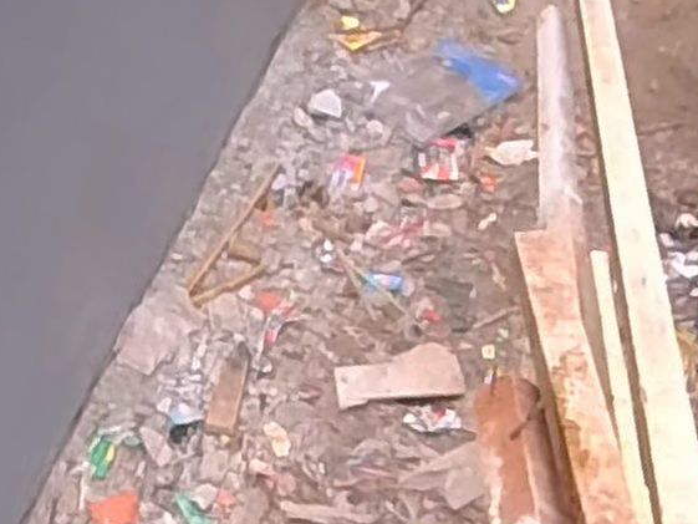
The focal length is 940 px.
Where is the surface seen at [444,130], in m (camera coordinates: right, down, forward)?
(0.214, -0.296, 2.146)

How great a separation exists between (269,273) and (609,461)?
4.270 feet

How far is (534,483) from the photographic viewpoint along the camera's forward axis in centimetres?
56.6

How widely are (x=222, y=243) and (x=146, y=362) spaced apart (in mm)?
301

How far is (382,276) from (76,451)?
2.204 ft

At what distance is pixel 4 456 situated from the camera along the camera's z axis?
135.5 centimetres

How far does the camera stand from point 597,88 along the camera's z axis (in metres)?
0.866

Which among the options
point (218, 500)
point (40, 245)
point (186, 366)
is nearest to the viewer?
point (40, 245)

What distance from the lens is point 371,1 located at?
241.2 centimetres

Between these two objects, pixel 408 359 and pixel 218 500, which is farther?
pixel 408 359

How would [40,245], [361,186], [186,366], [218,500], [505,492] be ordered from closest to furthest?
[505,492] → [40,245] → [218,500] → [186,366] → [361,186]

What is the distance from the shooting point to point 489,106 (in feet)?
7.254

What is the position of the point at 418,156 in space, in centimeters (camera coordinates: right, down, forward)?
(15.1, -23.0, 207.8)

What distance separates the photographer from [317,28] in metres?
2.285

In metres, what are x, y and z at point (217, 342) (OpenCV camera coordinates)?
(-0.237, 0.145, 1.675)

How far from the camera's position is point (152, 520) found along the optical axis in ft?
4.748

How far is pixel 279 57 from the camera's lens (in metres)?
2.164

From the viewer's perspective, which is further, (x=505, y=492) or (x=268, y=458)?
(x=268, y=458)

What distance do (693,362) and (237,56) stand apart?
3.737ft

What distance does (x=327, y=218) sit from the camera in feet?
6.254

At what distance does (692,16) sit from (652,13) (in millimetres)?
108

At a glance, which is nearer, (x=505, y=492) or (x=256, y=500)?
(x=505, y=492)

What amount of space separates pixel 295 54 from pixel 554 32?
48.08 inches
